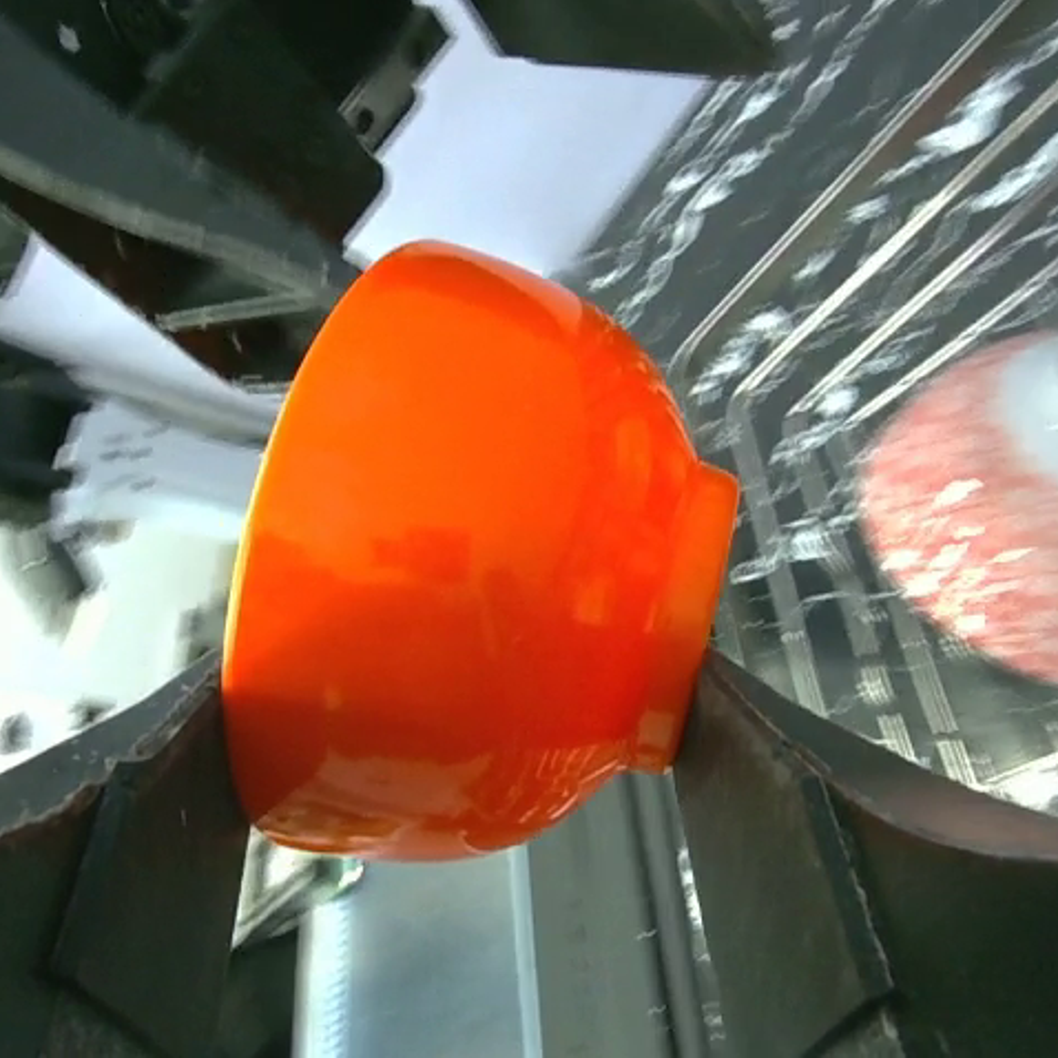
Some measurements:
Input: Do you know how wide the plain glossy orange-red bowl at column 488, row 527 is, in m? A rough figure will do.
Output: Looks like 0.07 meters.
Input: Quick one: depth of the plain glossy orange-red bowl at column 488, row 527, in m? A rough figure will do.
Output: About 0.11 meters.
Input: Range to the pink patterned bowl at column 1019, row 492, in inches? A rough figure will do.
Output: 9 inches from the camera.
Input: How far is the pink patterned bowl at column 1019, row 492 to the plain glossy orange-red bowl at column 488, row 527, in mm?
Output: I get 175 millimeters.
